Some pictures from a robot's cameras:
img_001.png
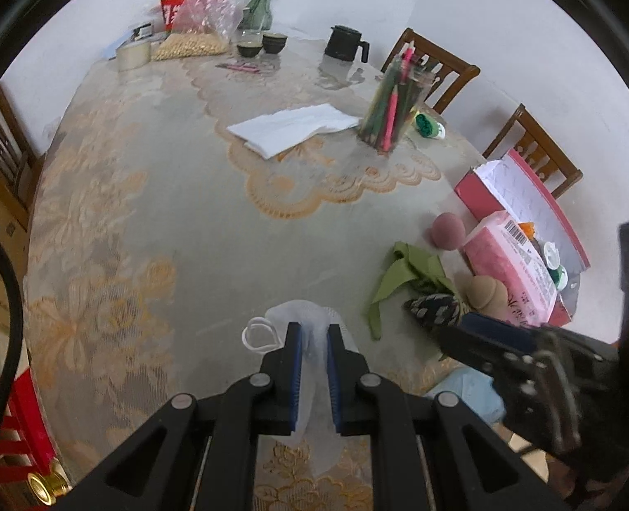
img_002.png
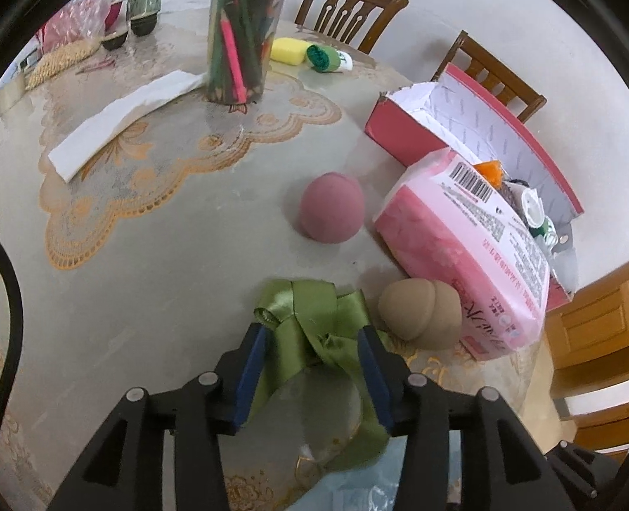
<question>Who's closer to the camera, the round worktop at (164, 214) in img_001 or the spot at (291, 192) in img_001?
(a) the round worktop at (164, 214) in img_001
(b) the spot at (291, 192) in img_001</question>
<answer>a</answer>
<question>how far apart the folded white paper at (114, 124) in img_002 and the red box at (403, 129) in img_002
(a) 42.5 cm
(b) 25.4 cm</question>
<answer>b</answer>
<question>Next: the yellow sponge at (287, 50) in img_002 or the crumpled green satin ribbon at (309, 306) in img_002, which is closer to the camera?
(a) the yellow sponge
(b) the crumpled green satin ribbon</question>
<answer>b</answer>
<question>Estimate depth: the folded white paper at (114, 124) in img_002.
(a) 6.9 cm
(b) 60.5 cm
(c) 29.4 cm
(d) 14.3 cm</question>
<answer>d</answer>
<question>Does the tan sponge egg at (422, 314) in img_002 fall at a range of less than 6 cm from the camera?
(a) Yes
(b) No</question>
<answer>b</answer>
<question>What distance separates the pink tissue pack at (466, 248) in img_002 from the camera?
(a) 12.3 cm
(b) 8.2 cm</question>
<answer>a</answer>
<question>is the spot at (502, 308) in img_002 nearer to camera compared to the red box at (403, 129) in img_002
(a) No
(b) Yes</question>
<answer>b</answer>
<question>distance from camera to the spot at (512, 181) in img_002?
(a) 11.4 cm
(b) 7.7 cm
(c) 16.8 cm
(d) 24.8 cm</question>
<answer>d</answer>
